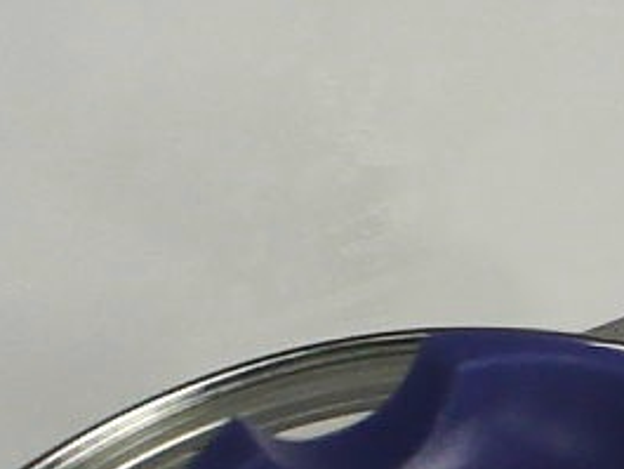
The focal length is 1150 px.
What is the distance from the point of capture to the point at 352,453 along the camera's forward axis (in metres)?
0.11

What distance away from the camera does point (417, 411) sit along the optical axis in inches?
4.22

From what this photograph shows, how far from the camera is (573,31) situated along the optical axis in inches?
15.97

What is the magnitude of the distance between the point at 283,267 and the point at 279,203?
2.4cm

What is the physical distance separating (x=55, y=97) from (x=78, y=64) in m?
0.01

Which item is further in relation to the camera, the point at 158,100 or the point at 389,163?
the point at 389,163

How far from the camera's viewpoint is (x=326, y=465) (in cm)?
10.5

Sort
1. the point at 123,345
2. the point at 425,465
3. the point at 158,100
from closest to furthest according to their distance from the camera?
the point at 425,465 < the point at 158,100 < the point at 123,345

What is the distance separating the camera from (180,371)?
0.40m

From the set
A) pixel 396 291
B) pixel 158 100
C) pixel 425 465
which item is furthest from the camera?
pixel 396 291

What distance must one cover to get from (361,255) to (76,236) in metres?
0.10

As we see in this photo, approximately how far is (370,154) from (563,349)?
28.6 cm

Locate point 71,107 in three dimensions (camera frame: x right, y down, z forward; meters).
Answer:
(-0.068, -0.036, 0.346)

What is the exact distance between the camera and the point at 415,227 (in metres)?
0.41

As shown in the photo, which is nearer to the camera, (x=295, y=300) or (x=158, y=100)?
(x=158, y=100)

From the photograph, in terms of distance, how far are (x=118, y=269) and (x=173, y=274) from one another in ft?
0.06

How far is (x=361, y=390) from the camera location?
0.19m

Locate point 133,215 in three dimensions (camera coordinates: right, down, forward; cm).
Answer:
(-5.4, -0.6, 36.6)

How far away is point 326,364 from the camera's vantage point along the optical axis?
0.650 ft

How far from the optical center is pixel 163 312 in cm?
38.4

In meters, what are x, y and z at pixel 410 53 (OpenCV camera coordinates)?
(0.033, -0.060, 0.383)

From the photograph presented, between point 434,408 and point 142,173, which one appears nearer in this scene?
point 434,408
